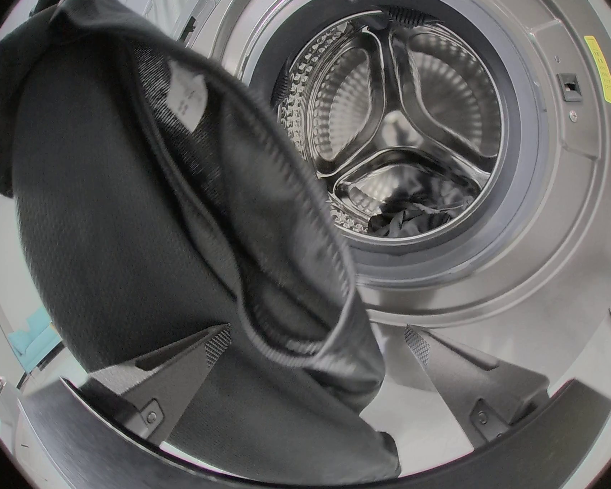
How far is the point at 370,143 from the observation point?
38.1 cm

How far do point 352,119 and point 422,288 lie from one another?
0.40 metres

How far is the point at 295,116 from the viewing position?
414mm

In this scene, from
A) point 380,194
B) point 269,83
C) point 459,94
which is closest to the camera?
point 269,83

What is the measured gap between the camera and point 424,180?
412 mm

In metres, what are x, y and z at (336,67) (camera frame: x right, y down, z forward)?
(0.072, -0.425, 0.331)

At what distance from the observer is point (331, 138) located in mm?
452

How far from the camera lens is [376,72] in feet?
0.95

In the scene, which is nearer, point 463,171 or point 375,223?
point 463,171

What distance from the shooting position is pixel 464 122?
0.830 feet

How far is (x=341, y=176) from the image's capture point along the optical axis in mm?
482

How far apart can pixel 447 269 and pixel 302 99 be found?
0.49 metres

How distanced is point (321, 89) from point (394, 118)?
205 mm

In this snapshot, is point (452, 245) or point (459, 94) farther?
point (459, 94)

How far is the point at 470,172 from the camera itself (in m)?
0.29

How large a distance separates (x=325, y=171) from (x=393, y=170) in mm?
186

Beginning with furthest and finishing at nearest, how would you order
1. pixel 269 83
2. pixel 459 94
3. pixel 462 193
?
pixel 462 193 > pixel 459 94 > pixel 269 83

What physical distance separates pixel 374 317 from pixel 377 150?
35.6 centimetres

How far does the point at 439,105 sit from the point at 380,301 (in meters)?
0.39

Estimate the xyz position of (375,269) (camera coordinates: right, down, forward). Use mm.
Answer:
(83, 31, 213)

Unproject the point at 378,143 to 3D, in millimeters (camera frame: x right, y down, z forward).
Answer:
(166, -230, 371)

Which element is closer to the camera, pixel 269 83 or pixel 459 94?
pixel 269 83

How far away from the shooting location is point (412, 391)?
0.943ft
